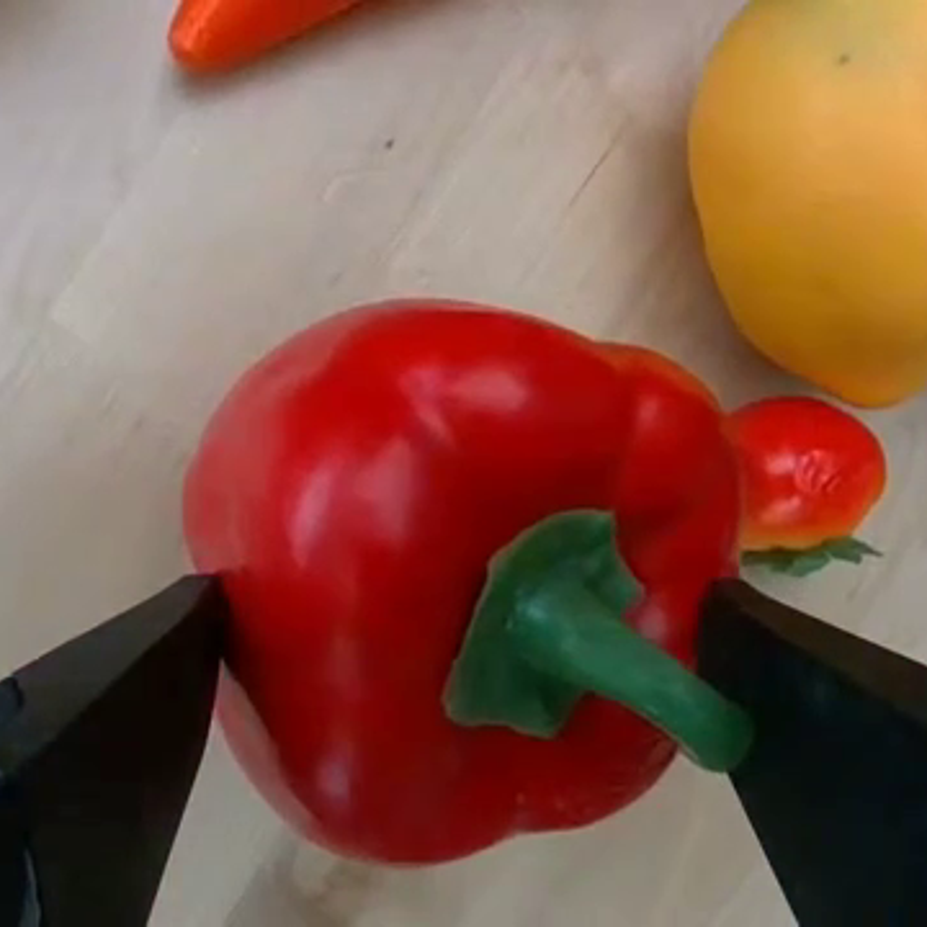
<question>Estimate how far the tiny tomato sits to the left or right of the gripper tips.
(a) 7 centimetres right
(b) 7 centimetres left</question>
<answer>a</answer>
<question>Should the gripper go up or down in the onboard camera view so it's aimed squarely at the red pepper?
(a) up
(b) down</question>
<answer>a</answer>
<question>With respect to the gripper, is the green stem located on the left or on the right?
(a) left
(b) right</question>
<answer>b</answer>
